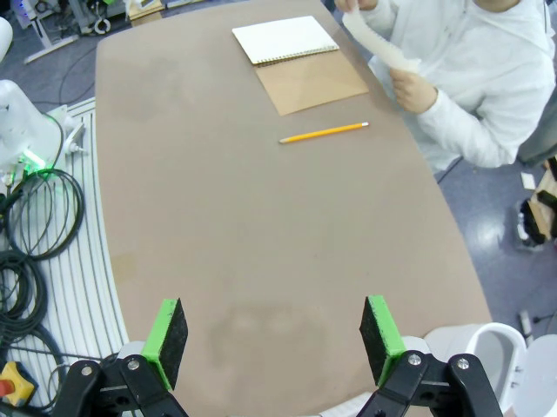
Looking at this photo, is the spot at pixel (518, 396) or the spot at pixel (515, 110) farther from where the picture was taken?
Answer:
The spot at pixel (515, 110)
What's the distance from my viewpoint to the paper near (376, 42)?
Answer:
49.1 cm
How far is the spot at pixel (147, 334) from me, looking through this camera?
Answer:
42.9 cm
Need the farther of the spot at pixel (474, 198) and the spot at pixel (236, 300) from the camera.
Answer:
The spot at pixel (474, 198)
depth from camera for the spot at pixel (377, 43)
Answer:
49.1 cm
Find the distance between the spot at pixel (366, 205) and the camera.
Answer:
52.4 cm
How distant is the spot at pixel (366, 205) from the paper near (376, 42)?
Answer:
29.9 cm
